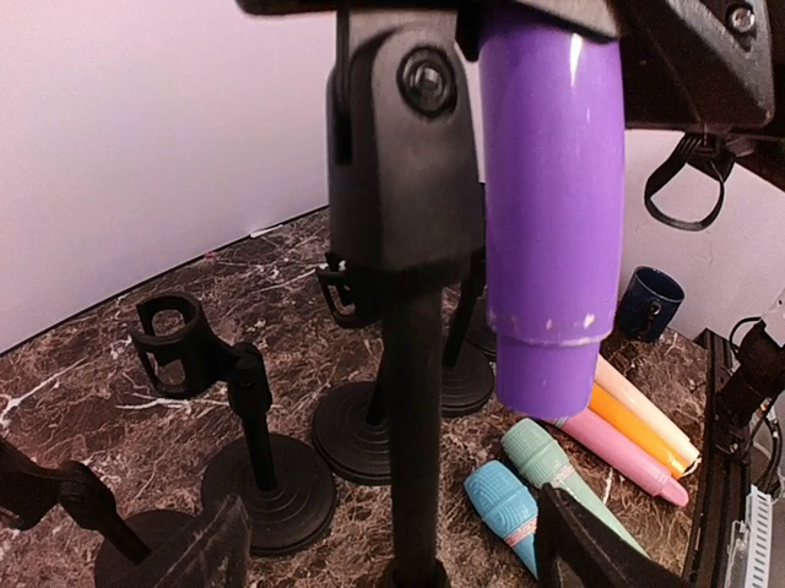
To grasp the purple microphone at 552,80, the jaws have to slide right.
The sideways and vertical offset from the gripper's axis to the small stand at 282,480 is 0.083 m left and 0.174 m down.
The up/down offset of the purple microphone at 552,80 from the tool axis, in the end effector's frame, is 0.096 m up.
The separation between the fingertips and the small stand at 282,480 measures 0.250 m.
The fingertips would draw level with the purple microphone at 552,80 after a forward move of 0.014 m.
